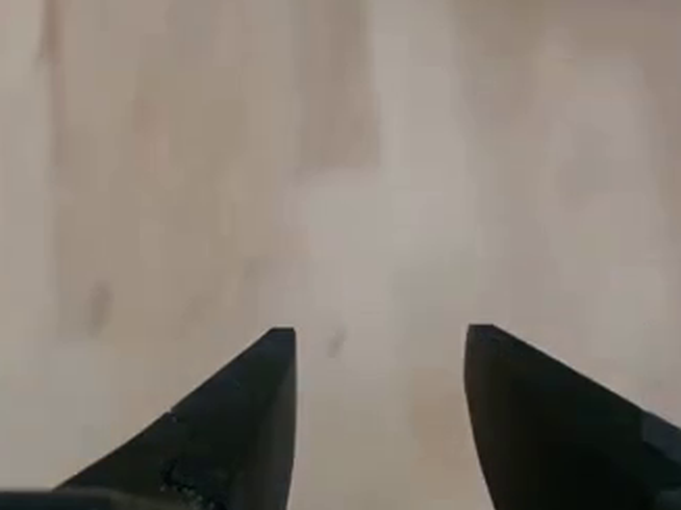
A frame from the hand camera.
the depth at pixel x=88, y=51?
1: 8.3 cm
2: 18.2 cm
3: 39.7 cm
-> 3
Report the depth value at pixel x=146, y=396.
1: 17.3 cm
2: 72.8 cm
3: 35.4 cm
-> 3
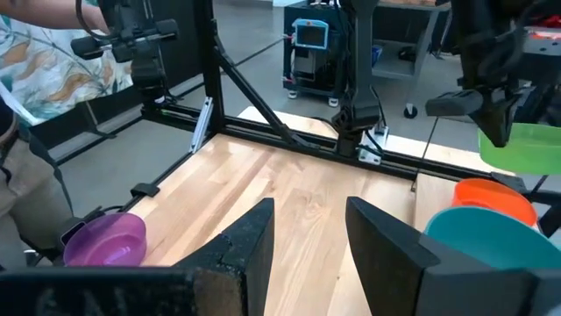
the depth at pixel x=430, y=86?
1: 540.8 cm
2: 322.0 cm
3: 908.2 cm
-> 2
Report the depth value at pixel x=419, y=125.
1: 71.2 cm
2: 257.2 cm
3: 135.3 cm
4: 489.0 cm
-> 2
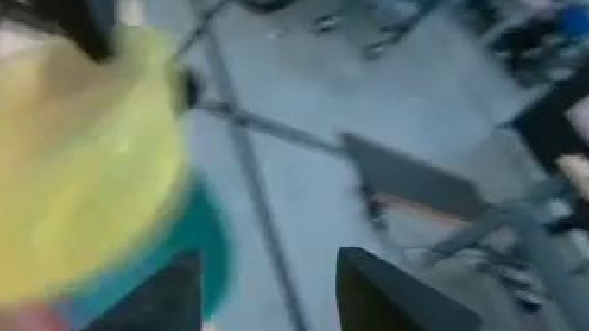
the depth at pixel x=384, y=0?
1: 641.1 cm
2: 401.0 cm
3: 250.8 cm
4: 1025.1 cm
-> 2
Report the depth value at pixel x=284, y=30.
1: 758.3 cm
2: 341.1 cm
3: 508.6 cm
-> 2
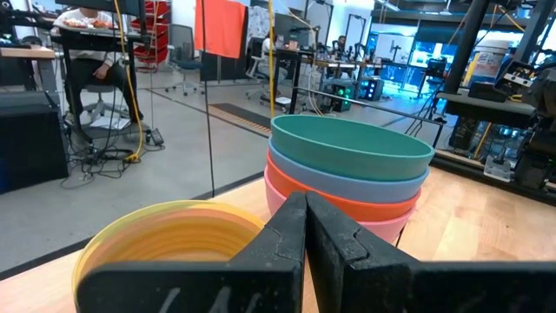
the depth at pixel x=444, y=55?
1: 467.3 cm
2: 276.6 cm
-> 1
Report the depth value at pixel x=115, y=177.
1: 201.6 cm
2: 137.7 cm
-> 1
